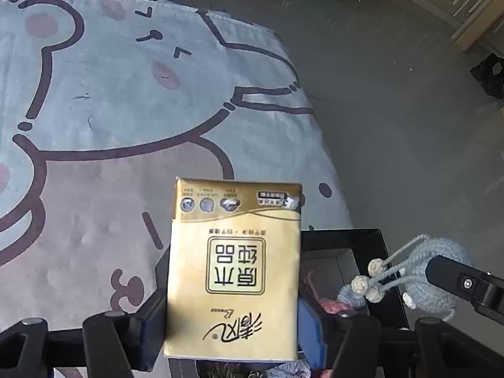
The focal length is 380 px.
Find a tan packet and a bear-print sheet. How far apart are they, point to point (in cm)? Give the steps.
Tan packet: pixel (233, 266), depth ≈ 14.4 cm
Bear-print sheet: pixel (12, 136), depth ≈ 31.0 cm
Offset in the image plane ≈ 22.8 cm
Depth offset = 31.0 - 14.4 = 16.6 cm
Total distance = sqrt(offset in the image plane^2 + depth offset^2) = sqrt(22.8^2 + 16.6^2) = 28.2 cm
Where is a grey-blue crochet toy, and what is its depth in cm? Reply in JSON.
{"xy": [413, 284], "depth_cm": 21.5}
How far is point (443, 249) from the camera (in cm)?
21.4
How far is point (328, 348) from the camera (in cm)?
9.8
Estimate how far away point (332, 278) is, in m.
0.374
